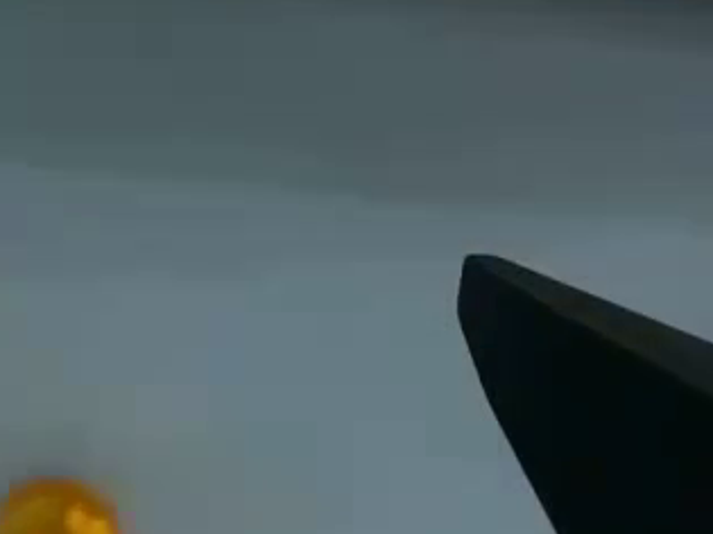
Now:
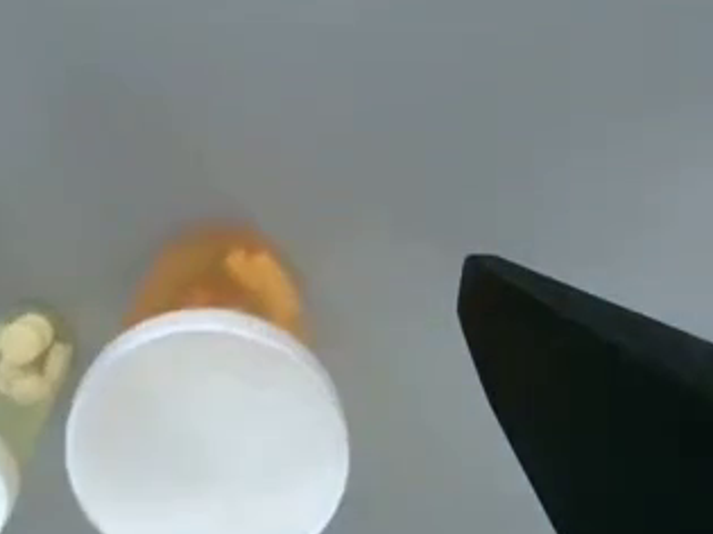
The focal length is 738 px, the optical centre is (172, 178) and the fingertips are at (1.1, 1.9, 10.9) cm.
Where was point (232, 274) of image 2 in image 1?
out of view
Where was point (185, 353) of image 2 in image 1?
out of view
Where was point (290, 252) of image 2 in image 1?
[124, 517]
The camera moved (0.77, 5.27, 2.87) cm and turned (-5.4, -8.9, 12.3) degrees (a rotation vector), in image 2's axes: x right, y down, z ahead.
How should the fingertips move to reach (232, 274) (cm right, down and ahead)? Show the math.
Same point in image 1: out of view, so can't triangulate
Depth ≈ 16.7 cm
Right of the camera = (x - centre x) · depth / focal length = (232 - 172) · 16.7 / 738 = 1.4 cm
Down from the camera = (y - centre y) · depth / focal length = (274 - 178) · 16.7 / 738 = 2.2 cm
Offset = (right, down, depth) - fingertips = (1.4, 2.2, 16.7) - (1.1, 1.9, 10.9) = (0.3, 0.3, 5.8) cm
Between the fingers? no
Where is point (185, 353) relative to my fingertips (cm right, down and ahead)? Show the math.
Same point in image 1: out of view, so can't triangulate
Depth ≈ 10.9 cm
Right of the camera = (x - centre x) · depth / focal length = (185 - 172) · 10.9 / 738 = 0.2 cm
Down from the camera = (y - centre y) · depth / focal length = (353 - 178) · 10.9 / 738 = 2.6 cm
Offset = (right, down, depth) - fingertips = (0.2, 2.6, 10.9) - (1.1, 1.9, 10.9) = (-0.9, 0.7, 0.0) cm
Between the fingers? yes
